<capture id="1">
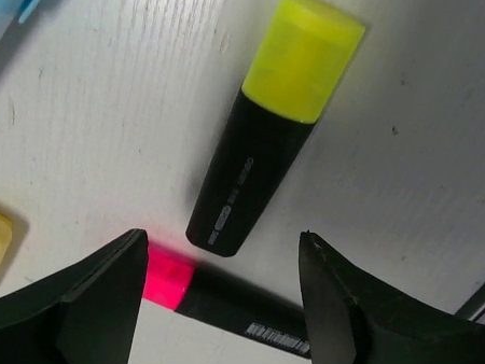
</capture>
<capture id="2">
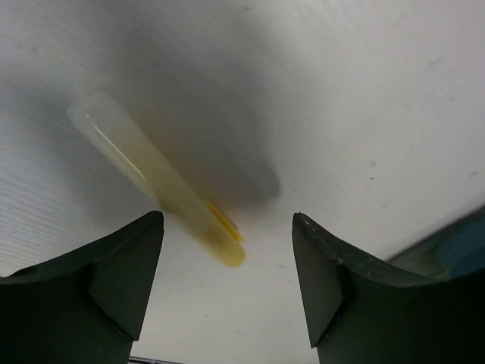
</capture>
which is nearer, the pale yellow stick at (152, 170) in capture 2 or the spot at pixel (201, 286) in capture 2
The pale yellow stick at (152, 170) in capture 2
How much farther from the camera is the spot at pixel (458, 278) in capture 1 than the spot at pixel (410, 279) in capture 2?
0.112 m
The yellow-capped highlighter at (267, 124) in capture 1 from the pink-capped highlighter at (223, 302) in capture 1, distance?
0.094 m
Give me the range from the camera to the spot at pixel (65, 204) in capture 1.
0.193 m
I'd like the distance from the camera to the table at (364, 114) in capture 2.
0.138 m
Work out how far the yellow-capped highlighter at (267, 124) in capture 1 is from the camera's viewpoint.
0.137 m
